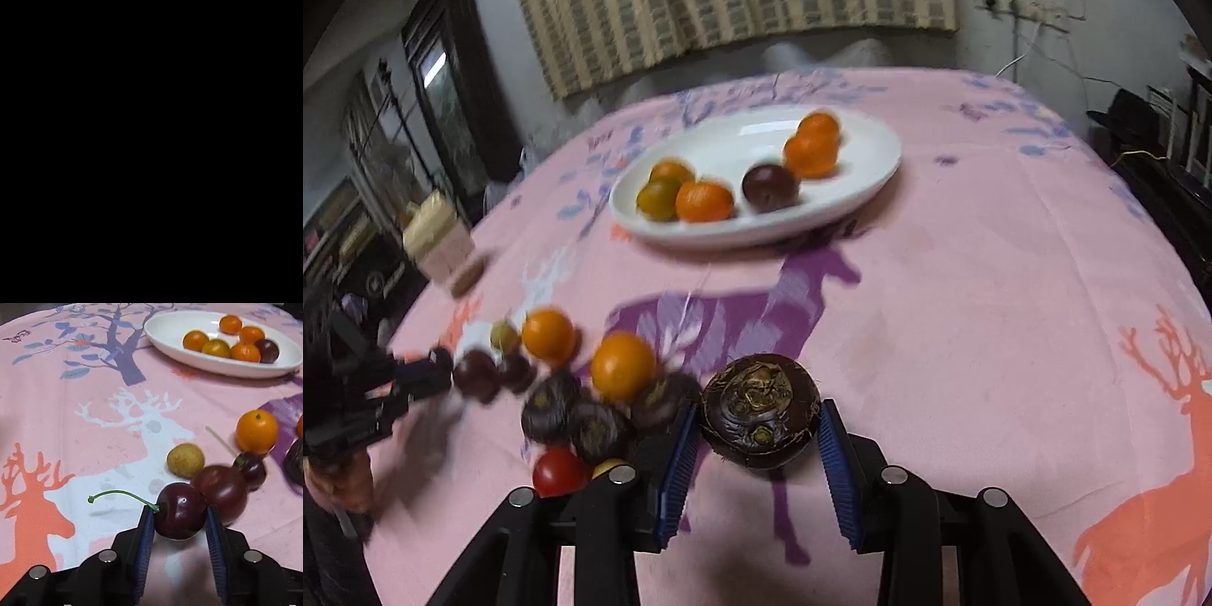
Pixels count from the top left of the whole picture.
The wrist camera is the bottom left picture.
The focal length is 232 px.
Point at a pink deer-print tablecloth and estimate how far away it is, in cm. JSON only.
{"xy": [32, 419], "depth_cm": 20.4}
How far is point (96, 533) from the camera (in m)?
0.140
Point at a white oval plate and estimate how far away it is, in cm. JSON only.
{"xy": [167, 325], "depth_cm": 35.9}
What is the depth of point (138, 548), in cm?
8.3
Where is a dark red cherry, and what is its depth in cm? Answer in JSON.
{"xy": [179, 516], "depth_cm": 11.5}
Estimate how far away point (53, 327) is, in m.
0.382
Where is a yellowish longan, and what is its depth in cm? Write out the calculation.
Pixel: (185, 460)
Opposite edges: (172, 473), (199, 447)
Span in pixels = sqrt((199 - 172)**2 + (473 - 447)**2) = 37 px
True span ~ 2.7 cm
Distance = focal length * true span / span in pixels = 232 * 2.7 / 37 = 16.9 cm
